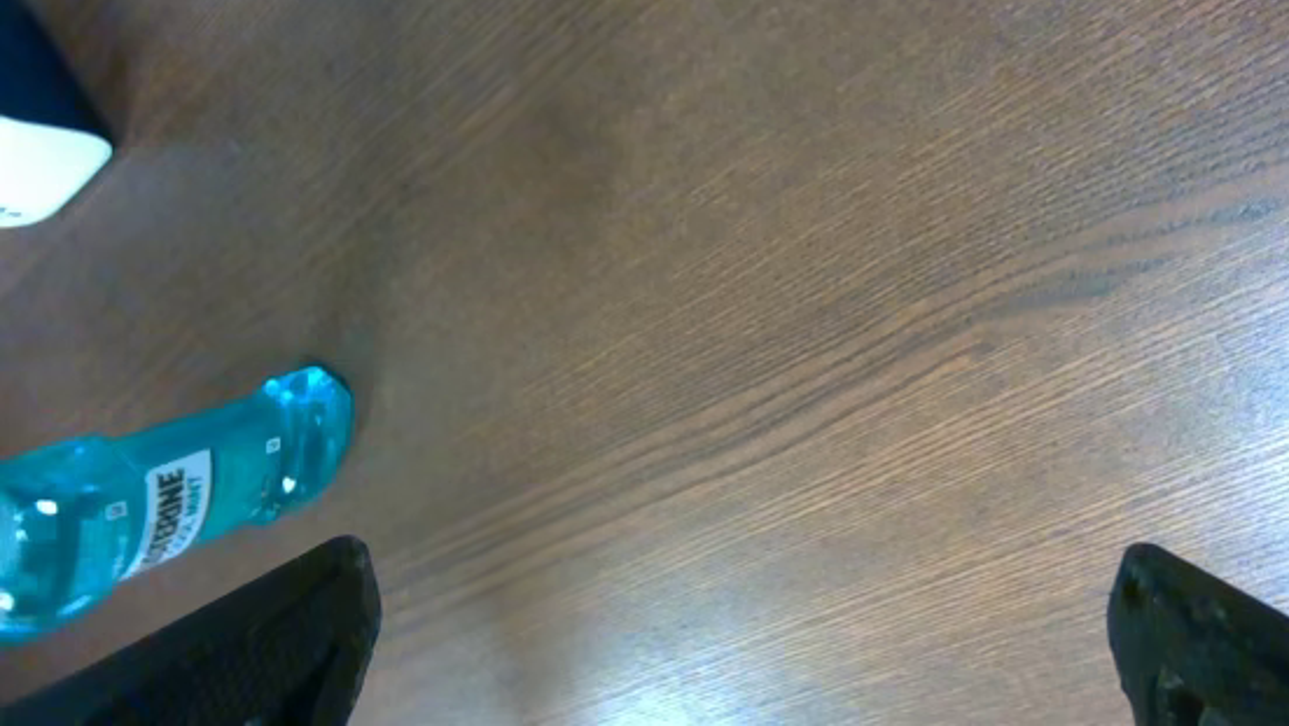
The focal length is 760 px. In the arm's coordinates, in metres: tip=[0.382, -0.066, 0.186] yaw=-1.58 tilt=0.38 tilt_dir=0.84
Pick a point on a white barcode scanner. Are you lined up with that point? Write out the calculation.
White barcode scanner: pixel (54, 134)
Spot straight below the gripper: (895, 308)
Offset right in the image ~ -0.377 m
Offset up in the image ~ 0.064 m
Image right, in the arm's axes = (cos(yaw), sin(yaw)) = (cos(-1.58), sin(-1.58)) = (-0.009, -1.000)
Image up, in the arm's axes = (-sin(yaw), cos(yaw)) = (1.000, -0.009)
Move = offset right * image right + offset up * image up = -0.377 * (-0.009, -1.000) + 0.064 * (1.000, -0.009) = (0.067, 0.376) m
Target = tip + move = (0.382, -0.066) + (0.067, 0.376) = (0.449, 0.310) m
Distance to move = sqrt(0.067**2 + 0.376**2) = 0.382 m
Lined up (within 0.02 m)? 0.382 >= 0.02, so no
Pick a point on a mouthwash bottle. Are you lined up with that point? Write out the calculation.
Mouthwash bottle: pixel (110, 503)
Spot straight below the gripper: (895, 308)
Offset right in the image ~ -0.256 m
Offset up in the image ~ -0.065 m
Image right, in the arm's axes = (cos(yaw), sin(yaw)) = (cos(-1.58), sin(-1.58)) = (-0.009, -1.000)
Image up, in the arm's axes = (-sin(yaw), cos(yaw)) = (1.000, -0.009)
Move = offset right * image right + offset up * image up = -0.256 * (-0.009, -1.000) + (-0.065) * (1.000, -0.009) = (-0.063, 0.257) m
Target = tip + move = (0.382, -0.066) + (-0.063, 0.257) = (0.319, 0.191) m
Distance to move = sqrt((-0.063)**2 + 0.257**2) = 0.265 m
Lined up (within 0.02 m)? 0.265 >= 0.02, so no
